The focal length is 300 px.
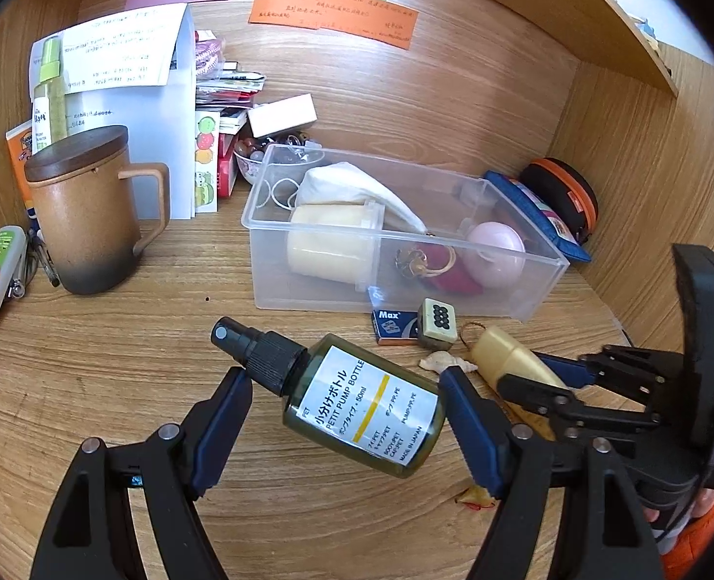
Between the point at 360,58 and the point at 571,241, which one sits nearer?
the point at 360,58

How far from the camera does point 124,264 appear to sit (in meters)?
0.183

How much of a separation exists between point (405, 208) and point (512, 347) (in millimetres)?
131

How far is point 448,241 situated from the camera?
7.35 inches

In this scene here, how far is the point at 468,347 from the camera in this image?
226 millimetres

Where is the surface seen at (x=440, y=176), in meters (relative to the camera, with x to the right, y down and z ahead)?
(0.096, -0.129, 0.315)

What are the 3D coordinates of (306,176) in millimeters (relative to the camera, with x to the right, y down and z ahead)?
(-35, -81, 200)

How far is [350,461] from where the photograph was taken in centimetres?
14.3

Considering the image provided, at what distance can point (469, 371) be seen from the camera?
201mm

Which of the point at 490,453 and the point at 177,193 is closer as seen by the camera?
the point at 490,453

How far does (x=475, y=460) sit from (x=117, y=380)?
193 mm

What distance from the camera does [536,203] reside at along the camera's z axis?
1.220 ft

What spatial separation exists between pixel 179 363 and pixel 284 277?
0.089m

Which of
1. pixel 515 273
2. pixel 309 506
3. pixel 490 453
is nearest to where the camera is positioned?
pixel 490 453

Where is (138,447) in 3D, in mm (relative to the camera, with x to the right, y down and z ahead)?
(-63, 46, 61)

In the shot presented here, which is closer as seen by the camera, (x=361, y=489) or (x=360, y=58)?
(x=361, y=489)

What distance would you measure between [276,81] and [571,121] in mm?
490

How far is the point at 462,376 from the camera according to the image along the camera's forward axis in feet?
0.339

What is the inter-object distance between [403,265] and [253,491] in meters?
0.162

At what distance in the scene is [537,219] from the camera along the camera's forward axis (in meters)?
0.354

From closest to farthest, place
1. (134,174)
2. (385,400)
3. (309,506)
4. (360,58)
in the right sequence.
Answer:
(385,400) → (309,506) → (134,174) → (360,58)

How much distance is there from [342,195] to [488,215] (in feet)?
0.681

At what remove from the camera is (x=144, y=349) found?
15.8 centimetres
